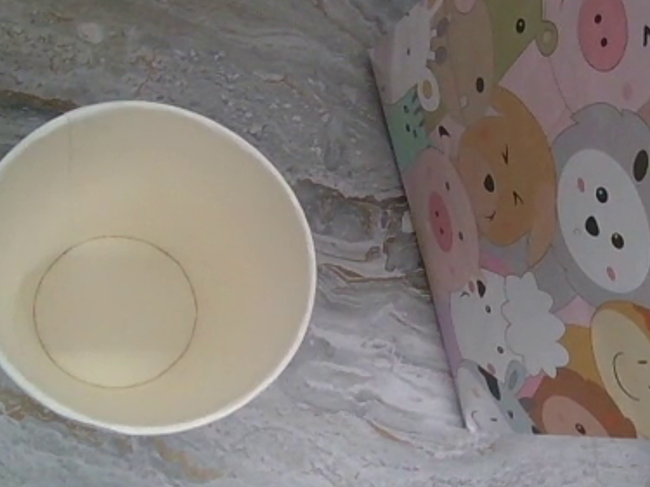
camera distance difference the lidless cream-lined paper cup seen at (137, 266) vs the spot at pixel (221, 160) (m):
0.08
the spot at pixel (253, 425) depth (m):
0.31
the spot at pixel (297, 94) z distance from camera (m):
0.35
farther of the spot at pixel (323, 344) and the spot at pixel (214, 418):
spot at pixel (323, 344)
the lidless cream-lined paper cup seen at (137, 266) distance from the spot at pixel (297, 94) (m):
0.13
